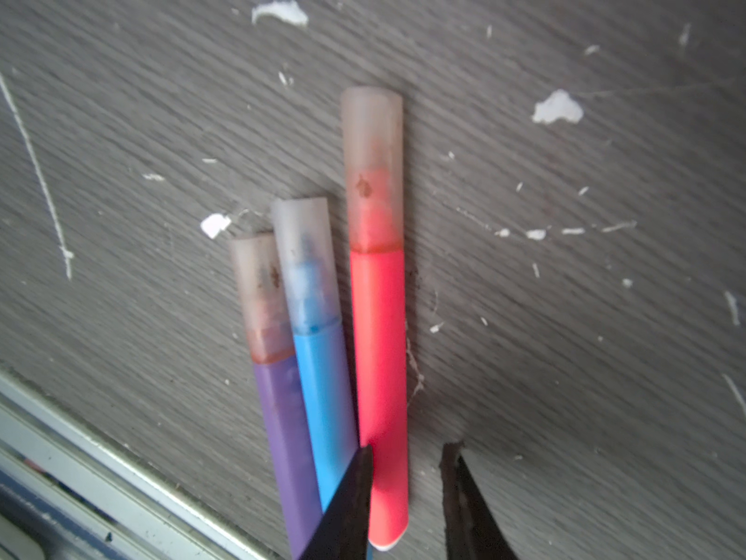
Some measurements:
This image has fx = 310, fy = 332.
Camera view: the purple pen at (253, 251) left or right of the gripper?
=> left
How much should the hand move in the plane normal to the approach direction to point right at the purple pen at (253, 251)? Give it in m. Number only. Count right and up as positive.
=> [-0.043, 0.055]
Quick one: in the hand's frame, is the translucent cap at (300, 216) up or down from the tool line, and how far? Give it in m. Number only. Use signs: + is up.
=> 0.065
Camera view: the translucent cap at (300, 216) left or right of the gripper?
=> left
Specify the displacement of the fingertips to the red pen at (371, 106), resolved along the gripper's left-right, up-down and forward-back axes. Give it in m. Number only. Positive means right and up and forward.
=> [-0.008, 0.089, 0.021]
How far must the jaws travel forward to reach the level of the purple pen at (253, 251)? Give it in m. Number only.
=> 0.022
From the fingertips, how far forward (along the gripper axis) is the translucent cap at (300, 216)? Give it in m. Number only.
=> 0.021
